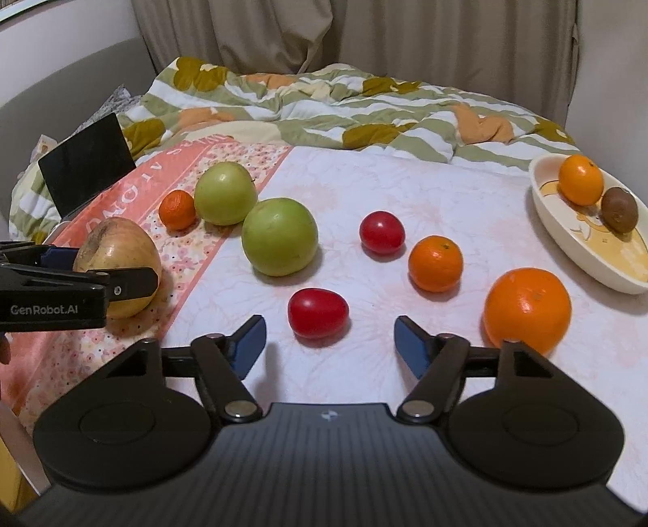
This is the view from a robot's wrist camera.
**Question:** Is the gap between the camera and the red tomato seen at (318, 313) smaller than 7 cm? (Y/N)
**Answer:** N

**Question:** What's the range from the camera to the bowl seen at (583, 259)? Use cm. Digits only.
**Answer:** 17.2

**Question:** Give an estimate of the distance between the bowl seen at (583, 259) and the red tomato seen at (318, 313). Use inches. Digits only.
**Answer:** 8.1

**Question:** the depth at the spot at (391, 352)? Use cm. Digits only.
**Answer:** 16.6

